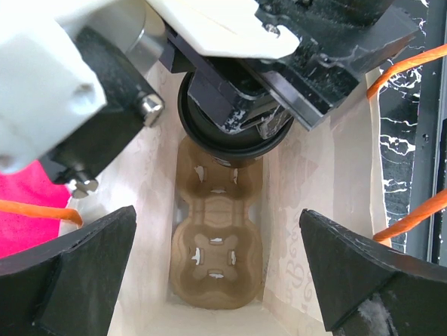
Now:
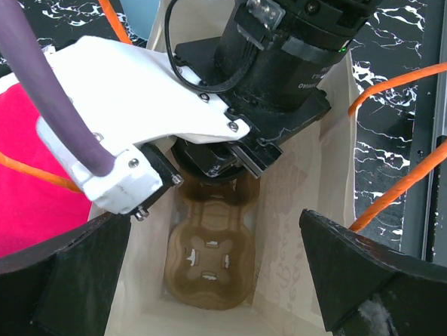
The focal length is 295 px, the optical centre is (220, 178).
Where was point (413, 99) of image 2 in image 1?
[418, 80]
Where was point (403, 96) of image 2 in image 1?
[407, 77]
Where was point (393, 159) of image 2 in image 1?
[398, 145]
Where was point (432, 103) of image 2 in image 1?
[437, 83]
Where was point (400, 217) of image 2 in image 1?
[406, 205]
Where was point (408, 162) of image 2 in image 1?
[414, 147]
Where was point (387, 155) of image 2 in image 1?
[391, 140]
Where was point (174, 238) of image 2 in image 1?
[177, 238]
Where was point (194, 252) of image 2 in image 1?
[198, 251]
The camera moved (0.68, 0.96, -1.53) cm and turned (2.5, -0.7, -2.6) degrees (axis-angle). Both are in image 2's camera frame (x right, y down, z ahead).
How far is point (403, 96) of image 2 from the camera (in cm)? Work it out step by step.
Match in image 1: (407, 77)
Lens distortion: small
Without the rotation = (407, 77) rotated by (-2.5, 0.7, 2.6) degrees = (414, 99)
Shift in x = 414 - 403 = 11 px
Pixels from centre = 414 - 220 = 194 px
Depth = (focal length * move right - pixels from centre * move ahead) / shift = (295 * 0.68 - 194 * (-1.53)) / 11 = (200.6 - (-296.82)) / 11 = 497.42 / 11 = 45.2 cm
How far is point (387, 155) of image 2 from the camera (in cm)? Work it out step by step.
Match in image 1: (391, 140)
Lens distortion: small
Without the rotation = (391, 140) rotated by (-2.5, 0.7, 2.6) degrees = (396, 161)
Shift in x = 396 - 387 = 9 px, too small to triangulate
Depth: about 43.7 cm
